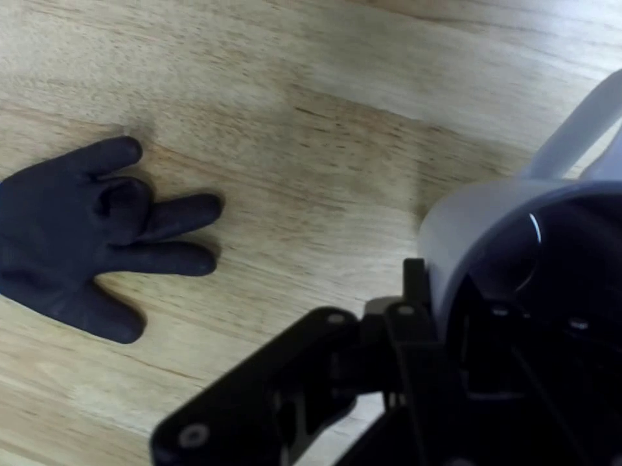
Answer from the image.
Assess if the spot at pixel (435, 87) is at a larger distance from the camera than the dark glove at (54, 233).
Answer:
no
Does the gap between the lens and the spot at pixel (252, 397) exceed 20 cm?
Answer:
no
